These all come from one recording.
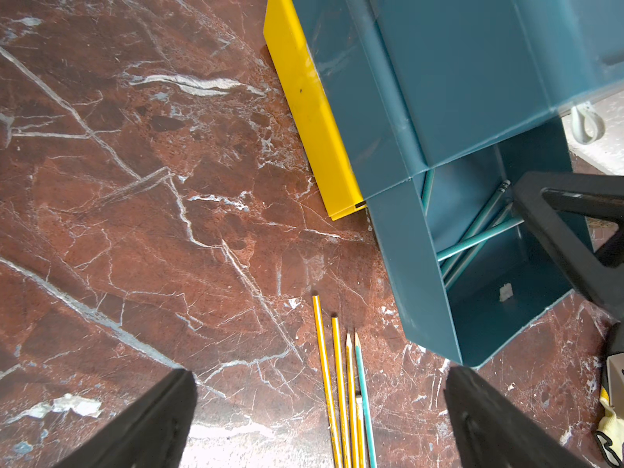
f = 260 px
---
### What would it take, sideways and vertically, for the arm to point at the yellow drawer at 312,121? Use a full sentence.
To line the gripper up with the yellow drawer at 312,121, it should move 0.3 inches left and 2.6 inches up.

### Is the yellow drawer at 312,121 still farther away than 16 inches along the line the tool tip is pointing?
nope

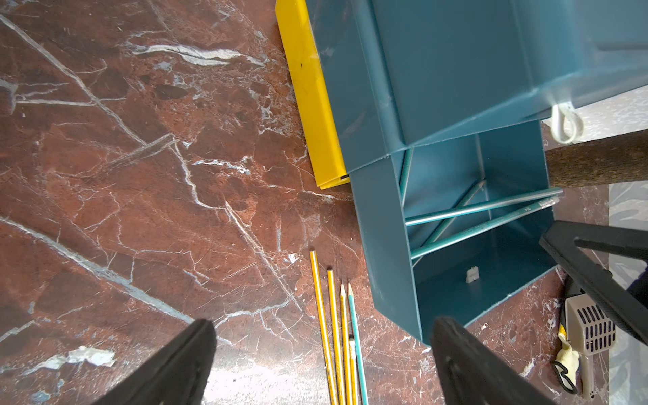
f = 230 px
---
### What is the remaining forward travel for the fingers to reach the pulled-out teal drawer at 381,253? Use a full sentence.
Ignoring sideways offset, the pulled-out teal drawer at 381,253 is ahead of the fingertips along the tool axis by 3.2 inches.

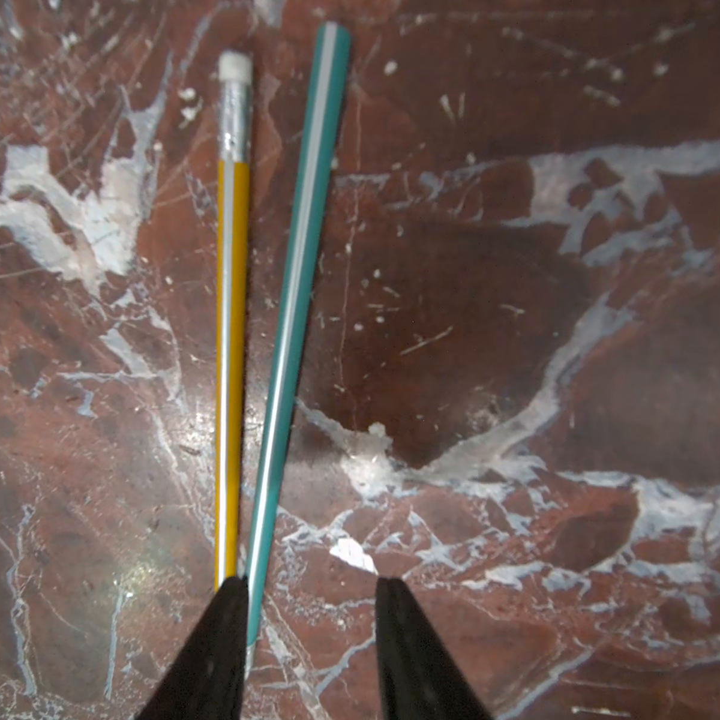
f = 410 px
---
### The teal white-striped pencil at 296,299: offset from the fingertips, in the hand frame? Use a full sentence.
Reaching the teal white-striped pencil at 296,299 means the fingers travel 0.2 inches left, 2.2 inches up and 1.4 inches forward.

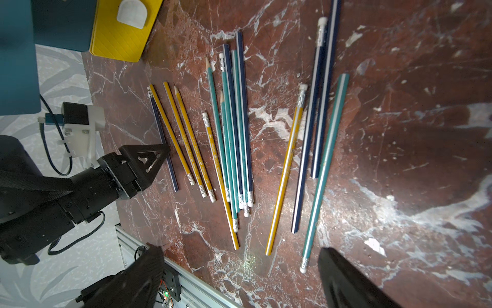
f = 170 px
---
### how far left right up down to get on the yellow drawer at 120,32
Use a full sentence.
To line the gripper up with the yellow drawer at 120,32, it should move 7.3 inches left and 5.0 inches up.

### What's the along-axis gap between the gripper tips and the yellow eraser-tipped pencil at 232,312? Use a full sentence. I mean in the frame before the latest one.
Ignoring sideways offset, the yellow eraser-tipped pencil at 232,312 is ahead of the fingertips along the tool axis by 1.4 inches.

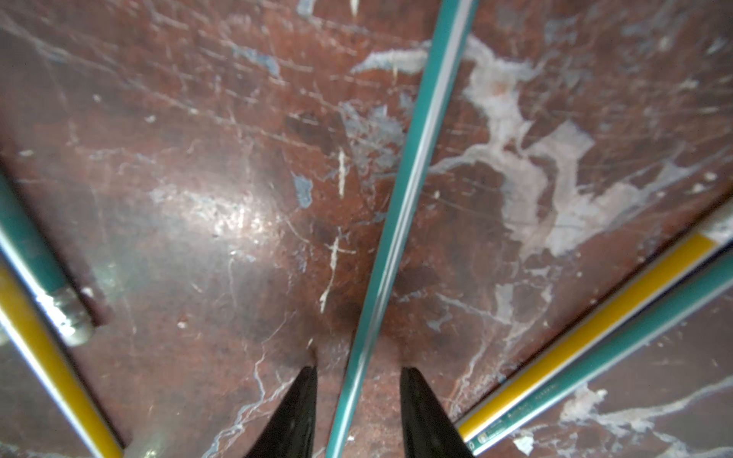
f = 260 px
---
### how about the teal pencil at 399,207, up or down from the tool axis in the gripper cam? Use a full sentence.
In my own camera frame, to point at the teal pencil at 399,207 I have to go up.

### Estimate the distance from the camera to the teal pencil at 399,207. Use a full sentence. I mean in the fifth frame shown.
The distance from the camera to the teal pencil at 399,207 is 2.8 inches.

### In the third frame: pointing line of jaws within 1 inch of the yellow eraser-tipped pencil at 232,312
nope

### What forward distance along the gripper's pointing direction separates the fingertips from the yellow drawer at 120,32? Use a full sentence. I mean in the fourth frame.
The forward distance from the fingertips along the gripper's axis to the yellow drawer at 120,32 is 9.8 inches.

